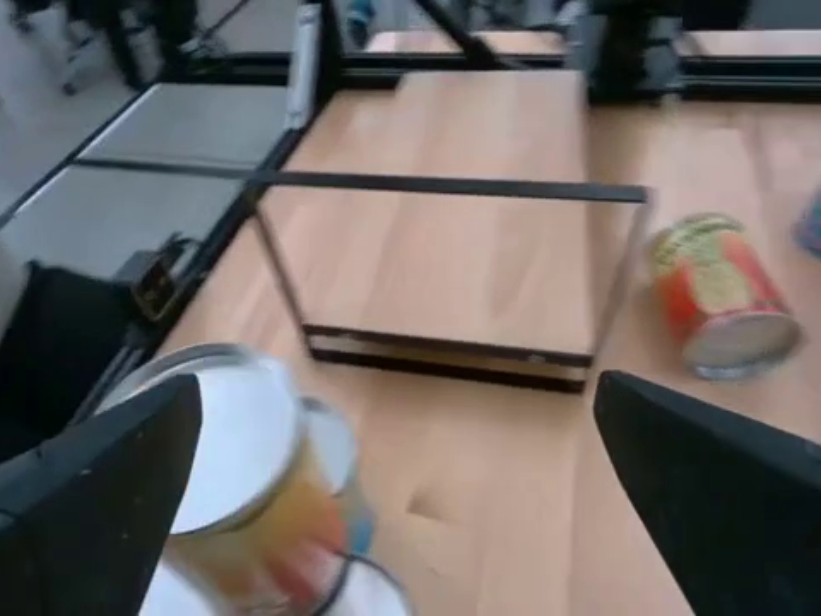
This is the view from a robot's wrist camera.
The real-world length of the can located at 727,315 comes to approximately 113 millimeters.
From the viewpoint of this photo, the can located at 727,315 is 335 millimeters away.
